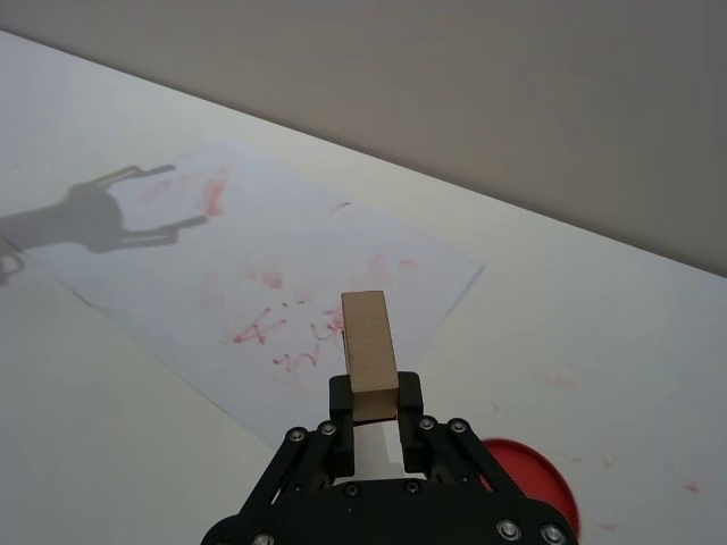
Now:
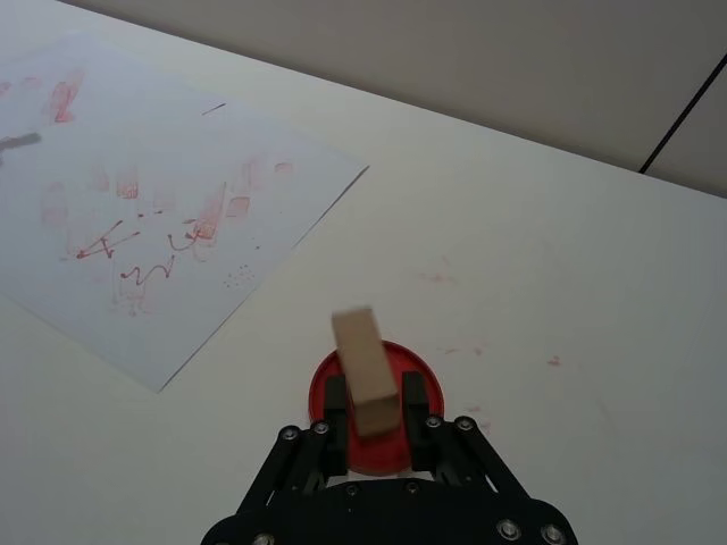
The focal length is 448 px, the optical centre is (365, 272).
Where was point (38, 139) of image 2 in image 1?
[193, 231]
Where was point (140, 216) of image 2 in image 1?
[285, 305]
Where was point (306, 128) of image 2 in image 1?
[425, 228]
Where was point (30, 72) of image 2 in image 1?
[187, 170]
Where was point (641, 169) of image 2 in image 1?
out of view
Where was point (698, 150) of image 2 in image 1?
out of view
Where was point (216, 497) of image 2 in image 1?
out of view
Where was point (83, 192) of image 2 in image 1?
[235, 280]
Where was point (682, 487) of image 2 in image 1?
out of view
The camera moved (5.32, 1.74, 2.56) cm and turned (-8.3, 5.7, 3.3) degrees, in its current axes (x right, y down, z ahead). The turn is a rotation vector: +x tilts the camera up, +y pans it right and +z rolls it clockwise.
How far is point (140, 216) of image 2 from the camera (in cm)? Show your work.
Match in image 1: (285, 305)
Lens distortion: small
With the camera's turn undone = (285, 305) rotated by (8.3, -5.7, -3.3) degrees = (238, 246)
Disparity in x = 238 - 140 = 98 px
Pixels from centre = 238 - 365 = -127 px
Depth = (focal length × move right - pixels from centre × move ahead) / disparity = (448 × 5.32 - (-127) × 2.56) / 98 = (2383.36 - (-325.12)) / 98 = 2708.48 / 98 = 27.6 cm
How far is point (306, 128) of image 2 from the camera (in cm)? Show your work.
Match in image 1: (425, 228)
Lens distortion: small
With the camera's turn undone = (425, 228) rotated by (8.3, -5.7, -3.3) degrees = (376, 159)
Disparity in x = 376 - 306 = 70 px
Pixels from centre = 376 - 365 = 11 px
Depth = (focal length × move right - pixels from centre × move ahead) / disparity = (448 × 5.32 - 11 × 2.56) / 70 = (2383.36 - 28.16) / 70 = 2355.2 / 70 = 33.6 cm
